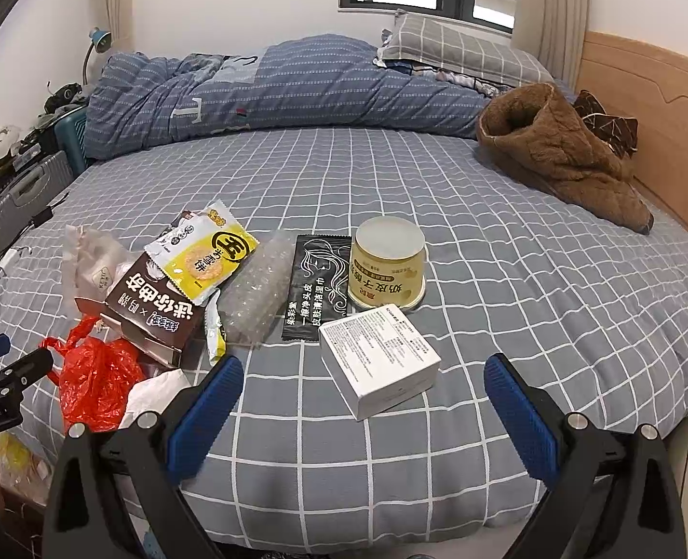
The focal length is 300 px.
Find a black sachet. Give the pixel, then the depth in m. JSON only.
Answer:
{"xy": [317, 285], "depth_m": 0.296}

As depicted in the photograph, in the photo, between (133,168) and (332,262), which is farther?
(133,168)

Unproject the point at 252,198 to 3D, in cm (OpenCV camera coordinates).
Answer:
(-15.8, -13.8, 48.2)

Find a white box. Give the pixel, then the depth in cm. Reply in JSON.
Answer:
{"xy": [379, 362], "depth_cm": 20.1}

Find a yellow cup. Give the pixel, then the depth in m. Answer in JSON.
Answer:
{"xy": [389, 263], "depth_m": 0.253}

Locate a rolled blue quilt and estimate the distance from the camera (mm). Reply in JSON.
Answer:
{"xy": [283, 92], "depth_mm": 730}

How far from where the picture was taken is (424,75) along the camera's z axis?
0.757 meters

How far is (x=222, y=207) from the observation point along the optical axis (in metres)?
0.312

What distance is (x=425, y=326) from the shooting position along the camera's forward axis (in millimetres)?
277

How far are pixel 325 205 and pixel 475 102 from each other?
67.9 cm

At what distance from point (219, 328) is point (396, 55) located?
942mm

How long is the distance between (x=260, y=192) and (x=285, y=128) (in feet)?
1.506

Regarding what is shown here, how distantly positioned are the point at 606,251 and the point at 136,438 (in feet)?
1.922

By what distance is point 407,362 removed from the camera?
20.1 centimetres

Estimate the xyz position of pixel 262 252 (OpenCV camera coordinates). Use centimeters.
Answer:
(-8.7, -2.9, 30.6)

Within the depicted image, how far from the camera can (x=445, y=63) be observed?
0.736 m

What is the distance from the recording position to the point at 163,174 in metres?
0.620

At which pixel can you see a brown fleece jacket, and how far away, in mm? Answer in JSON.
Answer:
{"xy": [562, 160], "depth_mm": 458}

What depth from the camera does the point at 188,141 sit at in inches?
32.45

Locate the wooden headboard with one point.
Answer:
(673, 136)

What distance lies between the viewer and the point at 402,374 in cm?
19.4

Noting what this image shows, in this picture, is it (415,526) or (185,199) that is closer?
(415,526)

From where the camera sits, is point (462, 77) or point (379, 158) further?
point (462, 77)
